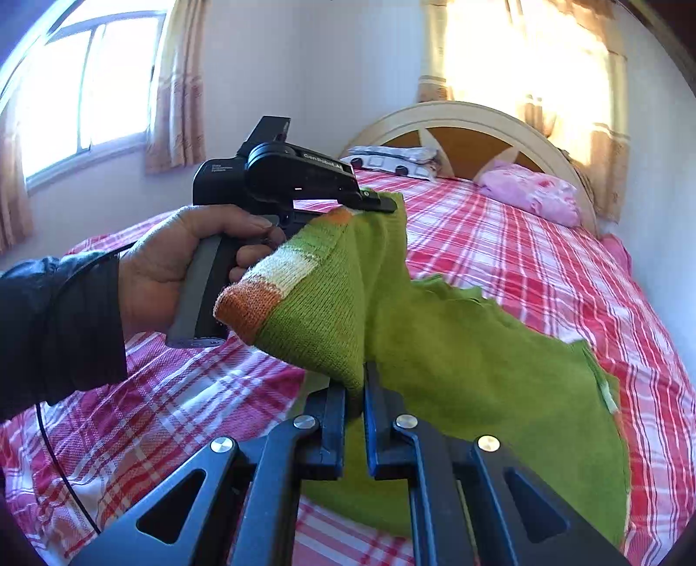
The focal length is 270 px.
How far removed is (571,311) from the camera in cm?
32.5

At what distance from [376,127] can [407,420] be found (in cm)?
191.0

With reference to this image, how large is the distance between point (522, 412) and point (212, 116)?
1.898 meters

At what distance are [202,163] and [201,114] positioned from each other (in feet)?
1.032

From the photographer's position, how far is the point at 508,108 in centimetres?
108.5

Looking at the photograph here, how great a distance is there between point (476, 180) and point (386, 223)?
1.494 meters

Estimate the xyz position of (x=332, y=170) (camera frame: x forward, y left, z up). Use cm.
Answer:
(18.1, 1.3, 9.5)

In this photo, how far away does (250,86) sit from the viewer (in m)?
1.319

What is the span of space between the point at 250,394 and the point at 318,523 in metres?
0.113

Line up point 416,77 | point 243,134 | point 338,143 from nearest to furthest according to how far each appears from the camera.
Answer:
point 416,77 < point 243,134 < point 338,143

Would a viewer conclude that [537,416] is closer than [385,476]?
No

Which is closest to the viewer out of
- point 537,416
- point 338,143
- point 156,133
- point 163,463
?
point 163,463

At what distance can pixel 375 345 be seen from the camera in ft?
0.716

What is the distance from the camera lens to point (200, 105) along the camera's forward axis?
1057mm

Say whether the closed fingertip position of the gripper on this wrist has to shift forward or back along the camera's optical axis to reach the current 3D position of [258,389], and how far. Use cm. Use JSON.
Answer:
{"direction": "forward", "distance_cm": 6.5}

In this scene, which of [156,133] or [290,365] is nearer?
[290,365]

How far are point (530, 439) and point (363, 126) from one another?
6.543 feet

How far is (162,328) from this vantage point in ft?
0.472

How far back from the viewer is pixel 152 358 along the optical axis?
0.691 ft

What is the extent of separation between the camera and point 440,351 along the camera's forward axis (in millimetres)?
219

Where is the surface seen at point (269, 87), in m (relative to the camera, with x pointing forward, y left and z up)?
(1.443, 0.591, 1.566)

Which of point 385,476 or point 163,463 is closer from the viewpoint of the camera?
point 385,476

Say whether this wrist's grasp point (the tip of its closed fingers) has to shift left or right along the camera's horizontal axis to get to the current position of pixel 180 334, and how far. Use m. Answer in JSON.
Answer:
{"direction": "left", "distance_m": 0.103}

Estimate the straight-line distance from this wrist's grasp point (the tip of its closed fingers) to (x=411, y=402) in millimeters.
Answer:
78

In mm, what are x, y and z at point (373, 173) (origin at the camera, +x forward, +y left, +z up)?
(1278, -124, 658)

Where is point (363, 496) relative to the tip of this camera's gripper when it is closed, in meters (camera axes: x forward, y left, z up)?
(-0.008, -0.007, -0.075)

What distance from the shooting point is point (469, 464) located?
0.199ft
